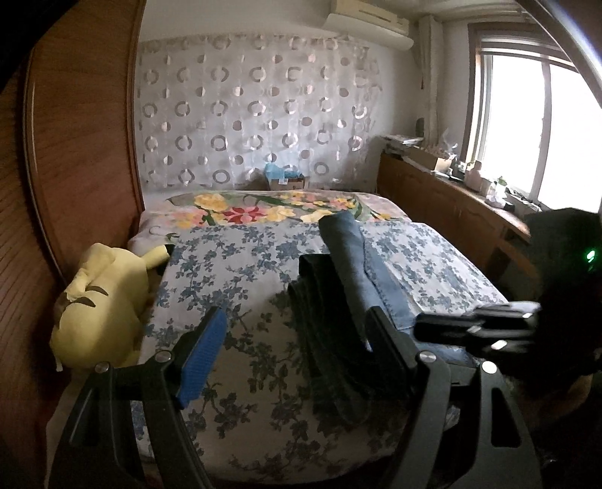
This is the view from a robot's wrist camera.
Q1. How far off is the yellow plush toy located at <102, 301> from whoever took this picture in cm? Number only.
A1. 37.6

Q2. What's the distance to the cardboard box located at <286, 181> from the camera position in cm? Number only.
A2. 199.4

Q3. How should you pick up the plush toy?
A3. Grip its soft body gently.

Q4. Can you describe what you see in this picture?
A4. A bedroom with a bed covered in flowery fabric, some dark and blue clothing lying on it, a yellow plush toy to the left, and a wooden cabinet by a bright window.

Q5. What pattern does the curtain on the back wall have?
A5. It has rows of rings and dots.

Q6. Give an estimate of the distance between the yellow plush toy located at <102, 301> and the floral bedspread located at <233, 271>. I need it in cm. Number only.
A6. 33.1

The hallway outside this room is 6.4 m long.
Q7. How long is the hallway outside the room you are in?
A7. The hallway is 6.4 m long.

